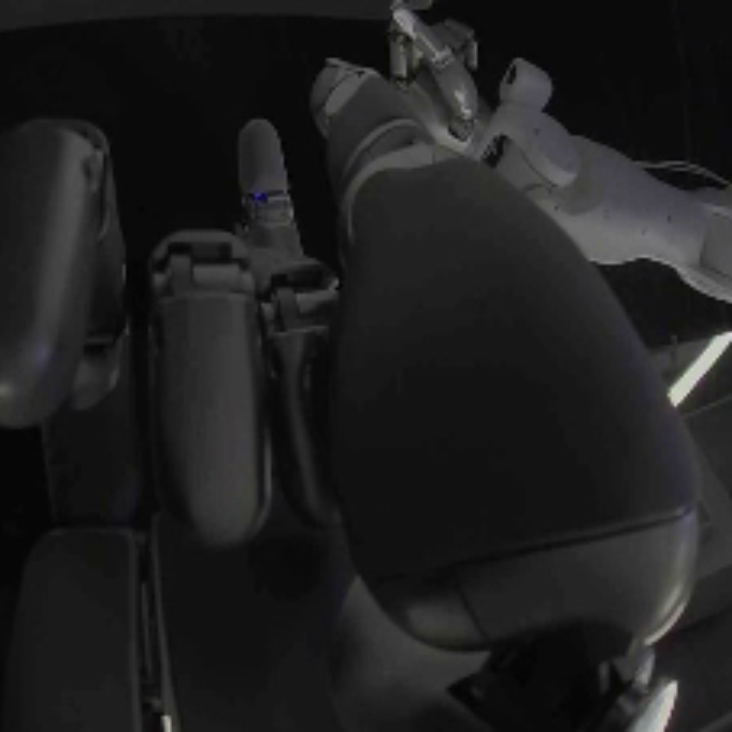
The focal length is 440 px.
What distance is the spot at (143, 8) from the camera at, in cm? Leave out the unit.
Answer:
30.4
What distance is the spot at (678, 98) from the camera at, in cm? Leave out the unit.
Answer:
99.0
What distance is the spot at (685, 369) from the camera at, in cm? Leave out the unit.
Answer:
168.6
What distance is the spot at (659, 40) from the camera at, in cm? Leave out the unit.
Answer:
93.6
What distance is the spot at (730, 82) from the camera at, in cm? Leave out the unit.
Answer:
92.8
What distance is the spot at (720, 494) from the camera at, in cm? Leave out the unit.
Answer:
200.9
